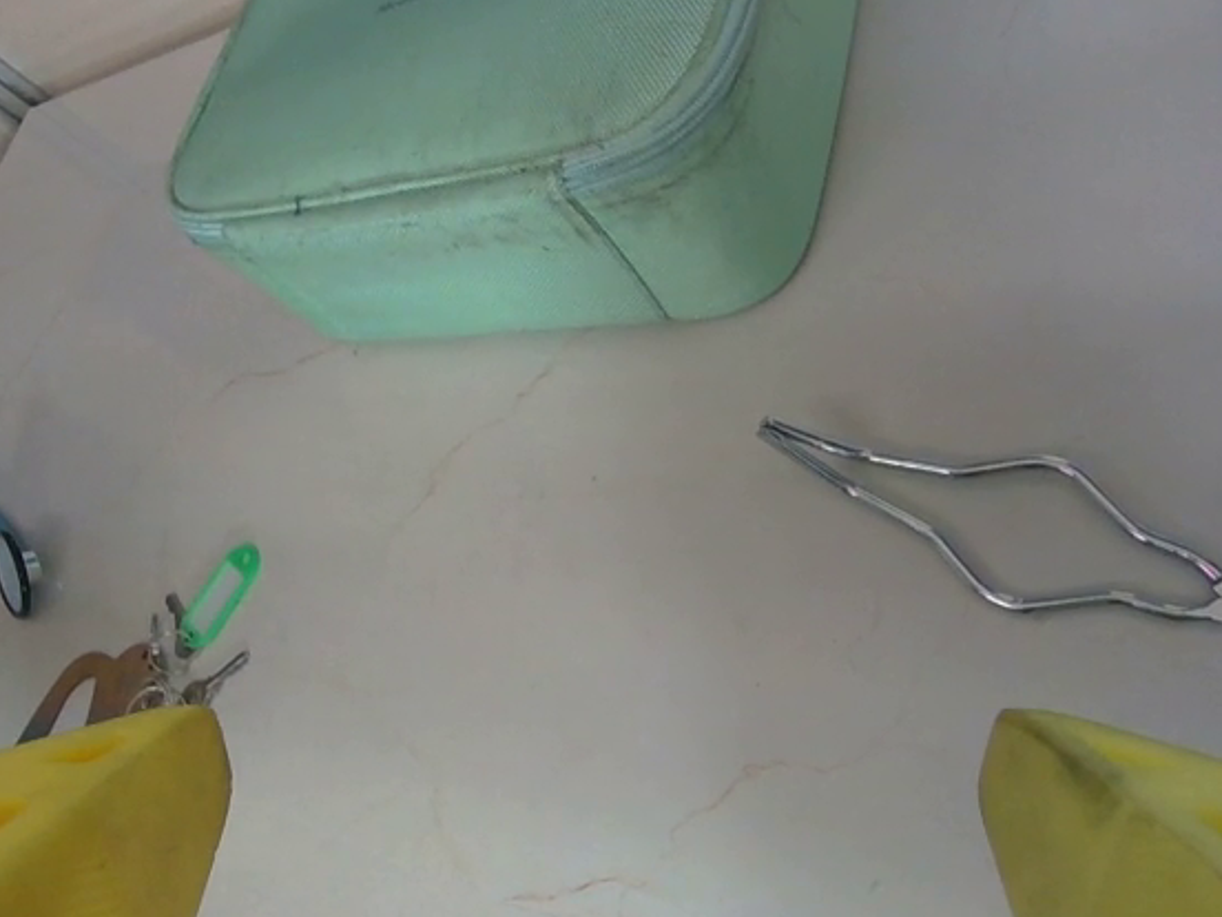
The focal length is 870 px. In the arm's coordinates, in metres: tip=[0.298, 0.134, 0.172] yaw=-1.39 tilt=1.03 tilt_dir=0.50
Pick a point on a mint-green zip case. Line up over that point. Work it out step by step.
Mint-green zip case: at (472, 122)
Where the gripper would land: (888, 837)
Gap right in the image ≈ -0.084 m
Gap up in the image ≈ 0.204 m
Image right, in the arm's axes = (cos(yaw), sin(yaw)) = (cos(-1.39), sin(-1.39)) = (0.180, -0.984)
Image up, in the arm's axes = (-sin(yaw), cos(yaw)) = (0.984, 0.180)
Move = gap right · image right + gap up · image up = -0.084 · (0.180, -0.984) + 0.204 · (0.984, 0.180) = (0.186, 0.119) m
Target = tip + move = (0.298, 0.134) + (0.186, 0.119) = (0.484, 0.253) m
Length of the move = √(0.186² + 0.119²) = 0.221 m
Lined up to begin with (within 0.02 m)? 0.221 ≥ 0.02, so no
